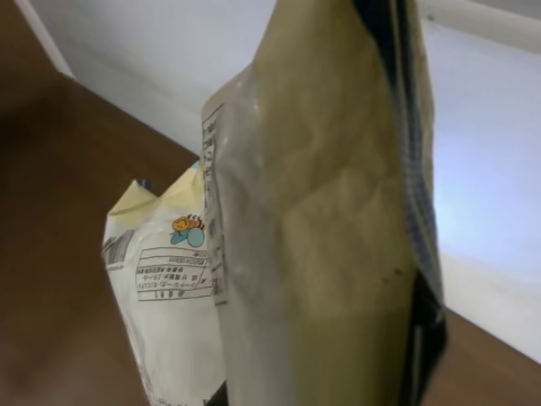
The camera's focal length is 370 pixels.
Input: What's the distance to the spot at pixel <528, 244> from the camera position, in cm? Roughly is fine. Tell me briefly.
Output: Roughly 33 cm.
Input: Compute the norm of the vector from the spot at pixel <511, 358> to the spot at pixel <60, 311>. (Unit: cm) Roughly is fine. Tell me briefly.
Output: I get 63 cm.
Input: What distance separates the spot at pixel <60, 311> from the camera, in cm? Roughly is fine. Tell me briefly.
Output: Around 55 cm.
Input: Check if the spot at pixel <526, 275> is closer to camera than the spot at pixel <19, 113>. (yes/no)
Output: Yes.
Input: Can you tell how far the spot at pixel <449, 128> is from the camera, in cm? Roughly is fine. Tell me briefly.
Output: 31 cm, roughly.
